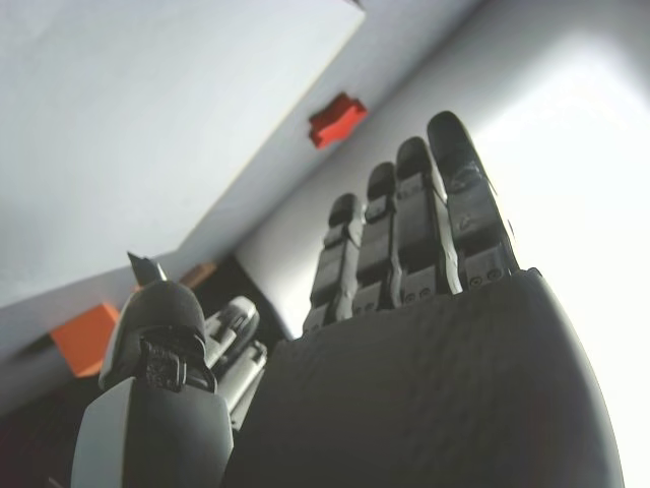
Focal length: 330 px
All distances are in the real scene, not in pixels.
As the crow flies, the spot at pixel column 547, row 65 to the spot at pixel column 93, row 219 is 45.5 cm.
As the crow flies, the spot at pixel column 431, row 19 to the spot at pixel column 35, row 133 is 31.1 cm.
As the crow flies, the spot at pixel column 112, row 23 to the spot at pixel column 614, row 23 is 45.6 cm.
